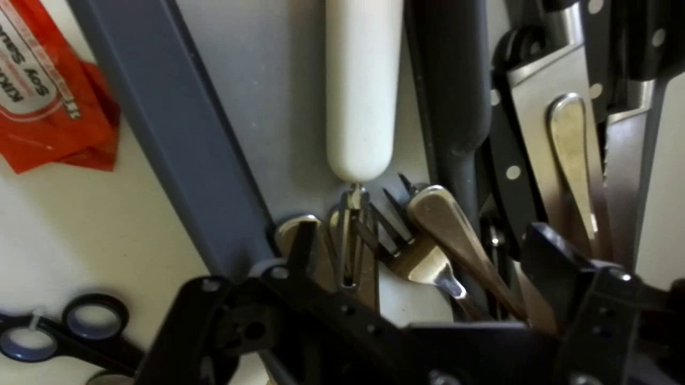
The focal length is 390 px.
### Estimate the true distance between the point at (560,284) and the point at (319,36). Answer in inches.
That's roughly 5 inches.

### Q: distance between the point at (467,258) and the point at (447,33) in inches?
roughly 5 inches

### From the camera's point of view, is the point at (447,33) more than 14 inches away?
No

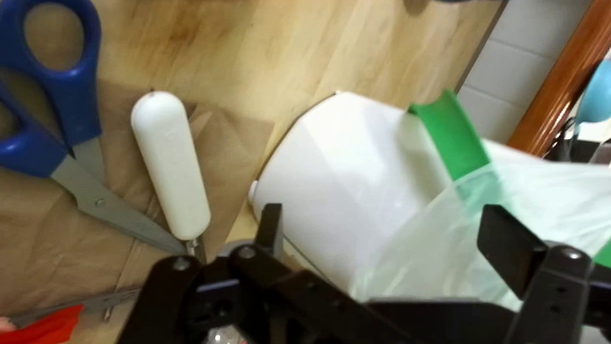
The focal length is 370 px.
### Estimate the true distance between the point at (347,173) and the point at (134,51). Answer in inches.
That's roughly 6 inches.

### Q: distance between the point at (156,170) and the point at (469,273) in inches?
roughly 7 inches

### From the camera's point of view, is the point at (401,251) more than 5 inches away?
Yes

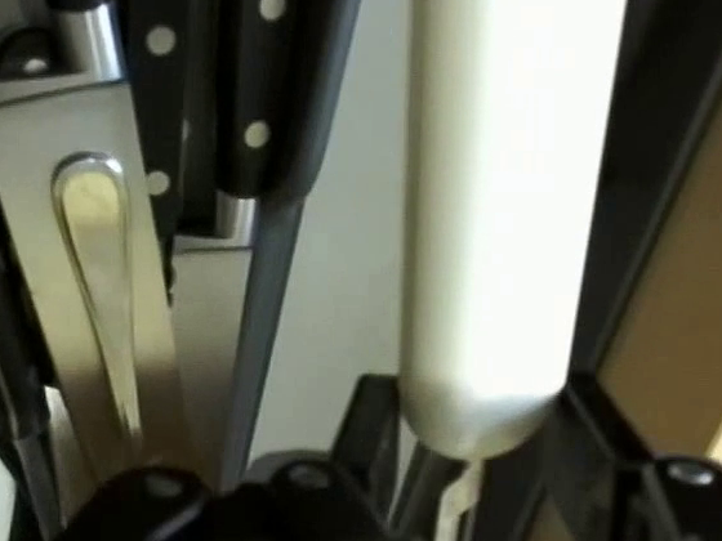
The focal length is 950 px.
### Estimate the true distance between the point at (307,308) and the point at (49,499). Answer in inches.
That's roughly 4 inches.

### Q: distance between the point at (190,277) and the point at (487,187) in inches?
roughly 6 inches

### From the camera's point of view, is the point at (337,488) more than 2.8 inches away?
Yes

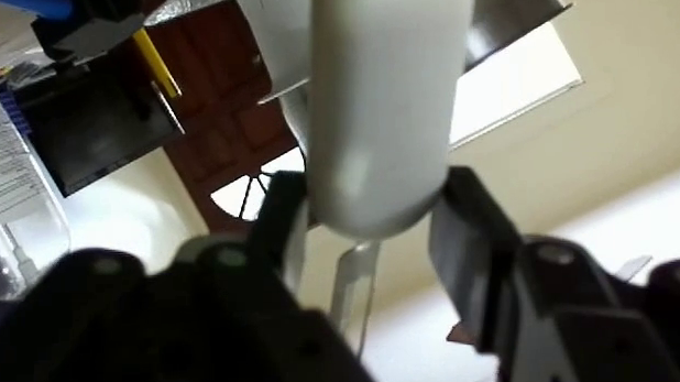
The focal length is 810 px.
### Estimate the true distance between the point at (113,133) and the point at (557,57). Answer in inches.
That's roughly 87 inches.

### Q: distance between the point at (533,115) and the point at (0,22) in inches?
roughly 146 inches

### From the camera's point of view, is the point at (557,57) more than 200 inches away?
No

